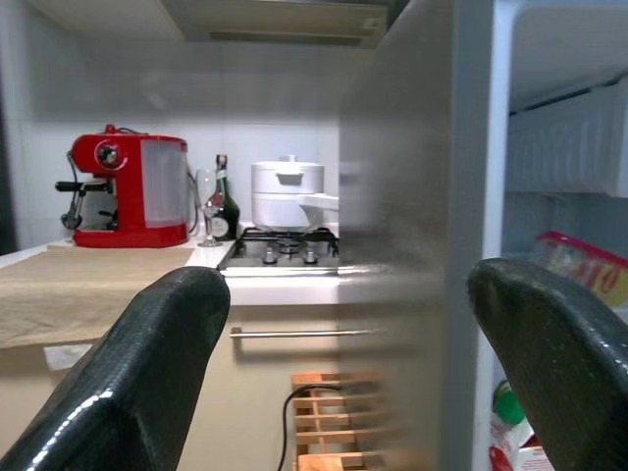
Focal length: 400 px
> Can you tell how far the red coffee machine located at (127, 191) is from the camera? Roughly is fine. Reply in plain English.
0.89 meters, roughly.
> How far would I have to move to get from the red coffee machine located at (127, 191) to the spot at pixel (596, 260) in a straight line? Roughly is fine. Reply in plain English.
Around 0.87 meters.
> what is distance of the spot at pixel (625, 285) to the camera
Roughly is fine. Reply in plain English.
I'd estimate 0.36 meters.
